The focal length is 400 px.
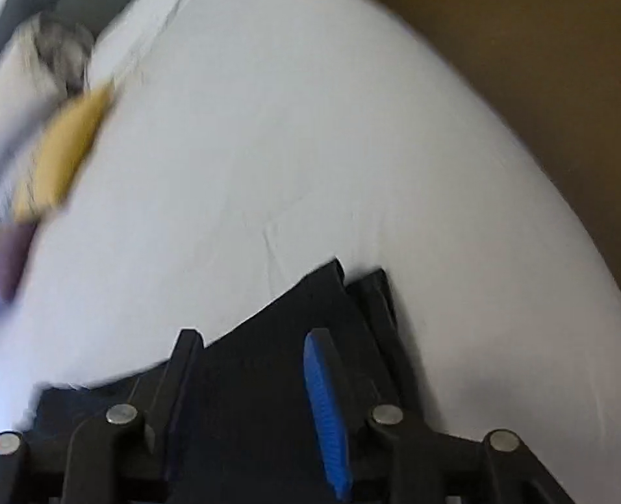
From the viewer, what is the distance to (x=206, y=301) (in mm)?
314

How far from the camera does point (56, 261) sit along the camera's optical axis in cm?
72.0

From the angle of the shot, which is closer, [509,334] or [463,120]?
[509,334]

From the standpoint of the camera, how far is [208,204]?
1.225 feet

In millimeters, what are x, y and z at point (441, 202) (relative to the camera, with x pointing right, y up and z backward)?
(76, 27, -218)

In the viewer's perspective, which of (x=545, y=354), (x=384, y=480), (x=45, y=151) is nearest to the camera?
(x=384, y=480)

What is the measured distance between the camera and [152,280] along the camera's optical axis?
38.8cm

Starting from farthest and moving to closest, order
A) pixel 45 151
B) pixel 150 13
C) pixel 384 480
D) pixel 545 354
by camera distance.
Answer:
pixel 150 13 → pixel 45 151 → pixel 545 354 → pixel 384 480

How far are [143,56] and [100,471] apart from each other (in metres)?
1.321

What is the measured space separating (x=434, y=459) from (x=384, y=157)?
0.703 ft

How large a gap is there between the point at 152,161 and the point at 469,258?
0.502 m

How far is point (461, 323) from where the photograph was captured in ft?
0.603

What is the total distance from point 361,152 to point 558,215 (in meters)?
0.144

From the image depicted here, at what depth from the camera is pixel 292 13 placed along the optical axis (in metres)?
0.446

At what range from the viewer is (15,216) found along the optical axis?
1021 mm

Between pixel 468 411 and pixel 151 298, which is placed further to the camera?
pixel 151 298

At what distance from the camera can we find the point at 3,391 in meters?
0.683

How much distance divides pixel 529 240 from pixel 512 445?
0.133 meters

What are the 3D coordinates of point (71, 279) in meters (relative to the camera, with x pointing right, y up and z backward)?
(-0.409, -0.053, -0.595)

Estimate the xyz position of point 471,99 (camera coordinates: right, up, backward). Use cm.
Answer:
(10.7, 9.6, -22.8)

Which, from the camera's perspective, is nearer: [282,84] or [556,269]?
[556,269]

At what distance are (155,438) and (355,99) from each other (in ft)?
0.930

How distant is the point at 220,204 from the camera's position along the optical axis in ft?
1.177
